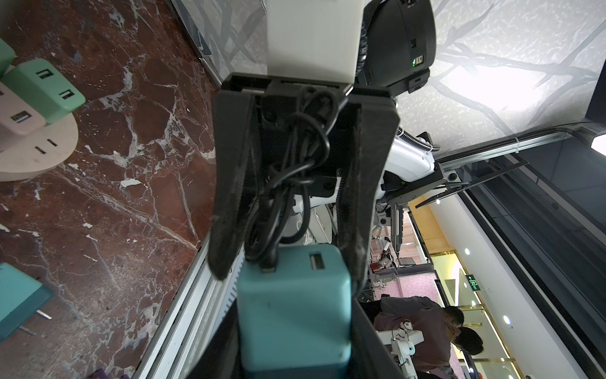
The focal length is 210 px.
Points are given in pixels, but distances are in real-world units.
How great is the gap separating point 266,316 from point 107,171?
13.00 inches

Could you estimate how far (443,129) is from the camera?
667mm

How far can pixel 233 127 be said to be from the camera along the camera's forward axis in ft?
0.318

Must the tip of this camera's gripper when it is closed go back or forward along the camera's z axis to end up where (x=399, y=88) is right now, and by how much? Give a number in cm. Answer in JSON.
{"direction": "forward", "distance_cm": 9.4}

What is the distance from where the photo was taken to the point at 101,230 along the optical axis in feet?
0.853

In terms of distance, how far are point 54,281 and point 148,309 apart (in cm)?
10.8

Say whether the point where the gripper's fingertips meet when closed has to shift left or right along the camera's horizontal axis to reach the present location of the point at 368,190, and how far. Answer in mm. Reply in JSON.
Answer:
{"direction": "right", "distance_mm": 29}

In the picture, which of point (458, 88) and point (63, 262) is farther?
point (458, 88)

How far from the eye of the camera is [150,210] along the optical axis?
12.69 inches

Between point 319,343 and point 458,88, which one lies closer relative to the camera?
point 319,343

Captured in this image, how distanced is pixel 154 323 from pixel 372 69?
38.8 cm

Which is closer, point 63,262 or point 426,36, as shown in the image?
point 426,36

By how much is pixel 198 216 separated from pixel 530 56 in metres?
0.876

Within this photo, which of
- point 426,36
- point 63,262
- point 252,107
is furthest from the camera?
point 63,262

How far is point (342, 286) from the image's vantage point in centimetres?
7.1

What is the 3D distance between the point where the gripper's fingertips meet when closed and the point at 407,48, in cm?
18.3

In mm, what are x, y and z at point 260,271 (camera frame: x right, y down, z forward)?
(-14, 27, 74)

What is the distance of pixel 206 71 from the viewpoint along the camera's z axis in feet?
1.757

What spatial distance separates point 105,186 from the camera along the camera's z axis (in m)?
0.275

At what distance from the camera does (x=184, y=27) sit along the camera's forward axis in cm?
46.6

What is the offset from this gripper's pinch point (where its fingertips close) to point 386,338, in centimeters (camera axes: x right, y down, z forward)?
(27.4, 40.1, 59.0)

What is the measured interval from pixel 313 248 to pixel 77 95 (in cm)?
27.6

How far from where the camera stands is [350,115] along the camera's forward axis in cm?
11.2

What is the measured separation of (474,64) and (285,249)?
745mm

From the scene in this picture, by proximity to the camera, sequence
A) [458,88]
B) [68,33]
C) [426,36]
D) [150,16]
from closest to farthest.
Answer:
[426,36]
[68,33]
[150,16]
[458,88]

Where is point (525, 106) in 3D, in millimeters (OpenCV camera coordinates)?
(648, -221, 613)

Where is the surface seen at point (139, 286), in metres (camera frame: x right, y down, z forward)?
(-0.218, 0.124, 0.285)
